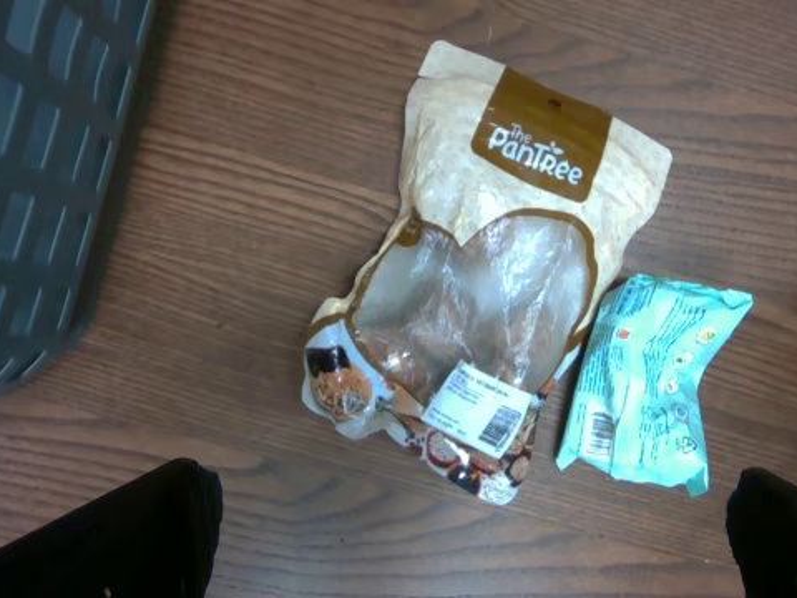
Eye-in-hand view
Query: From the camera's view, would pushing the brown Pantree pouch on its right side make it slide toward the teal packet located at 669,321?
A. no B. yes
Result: A
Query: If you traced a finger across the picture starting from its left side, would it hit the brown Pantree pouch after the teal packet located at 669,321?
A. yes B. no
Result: B
